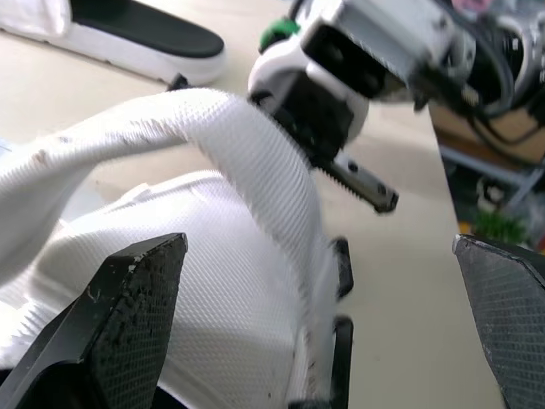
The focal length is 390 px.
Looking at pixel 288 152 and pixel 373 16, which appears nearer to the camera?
pixel 288 152

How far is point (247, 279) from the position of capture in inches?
4.33

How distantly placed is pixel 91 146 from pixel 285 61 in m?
0.125

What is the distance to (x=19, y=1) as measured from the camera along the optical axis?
0.896ft

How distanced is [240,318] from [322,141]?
0.330 ft

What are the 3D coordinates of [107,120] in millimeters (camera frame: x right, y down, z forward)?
(-33, -17, 80)

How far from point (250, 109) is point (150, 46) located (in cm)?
23.6

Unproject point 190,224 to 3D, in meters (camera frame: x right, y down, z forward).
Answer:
(-0.025, 0.006, 0.119)

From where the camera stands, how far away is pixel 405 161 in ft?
1.040

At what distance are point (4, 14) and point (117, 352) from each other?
30.7 cm

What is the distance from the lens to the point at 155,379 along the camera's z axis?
0.078m

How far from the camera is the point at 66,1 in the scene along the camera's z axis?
0.279m

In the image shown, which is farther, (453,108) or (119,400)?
(453,108)

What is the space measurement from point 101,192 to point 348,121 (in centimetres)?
12.7

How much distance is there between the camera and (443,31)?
132mm

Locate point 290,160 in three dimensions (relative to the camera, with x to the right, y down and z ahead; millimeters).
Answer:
(4, -10, 91)

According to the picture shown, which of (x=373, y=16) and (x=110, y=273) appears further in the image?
(x=373, y=16)

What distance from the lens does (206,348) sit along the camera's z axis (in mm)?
92

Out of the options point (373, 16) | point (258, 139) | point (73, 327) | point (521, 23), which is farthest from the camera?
point (521, 23)

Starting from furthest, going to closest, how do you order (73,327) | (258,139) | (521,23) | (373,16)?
1. (521,23)
2. (373,16)
3. (258,139)
4. (73,327)

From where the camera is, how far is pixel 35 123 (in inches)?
8.92

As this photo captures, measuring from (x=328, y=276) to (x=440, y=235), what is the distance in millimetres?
176

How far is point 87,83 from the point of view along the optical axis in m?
0.272
